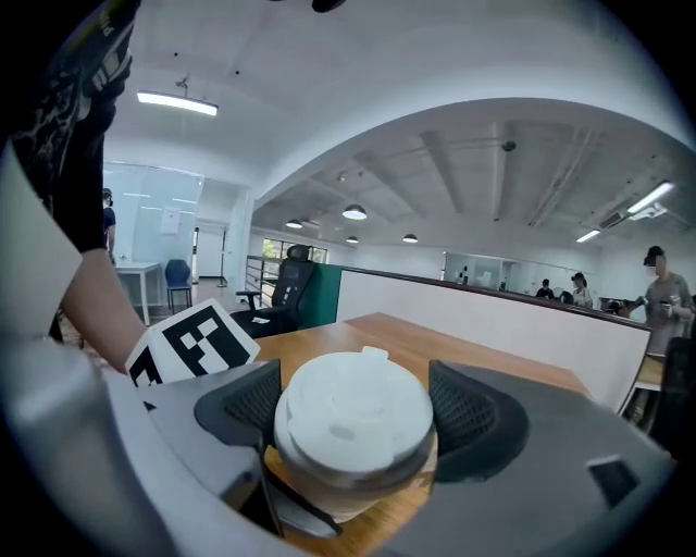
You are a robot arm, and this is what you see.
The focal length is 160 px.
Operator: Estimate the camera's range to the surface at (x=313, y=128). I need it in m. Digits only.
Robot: 1.72
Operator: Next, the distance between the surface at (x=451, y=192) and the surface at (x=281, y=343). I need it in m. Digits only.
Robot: 5.68
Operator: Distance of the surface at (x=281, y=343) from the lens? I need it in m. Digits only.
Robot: 0.45
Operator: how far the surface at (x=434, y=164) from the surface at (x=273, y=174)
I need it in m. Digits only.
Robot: 3.54
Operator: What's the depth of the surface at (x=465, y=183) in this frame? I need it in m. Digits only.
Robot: 3.53
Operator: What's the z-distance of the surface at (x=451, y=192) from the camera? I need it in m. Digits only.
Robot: 4.13
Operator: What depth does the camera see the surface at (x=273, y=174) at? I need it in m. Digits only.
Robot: 2.53
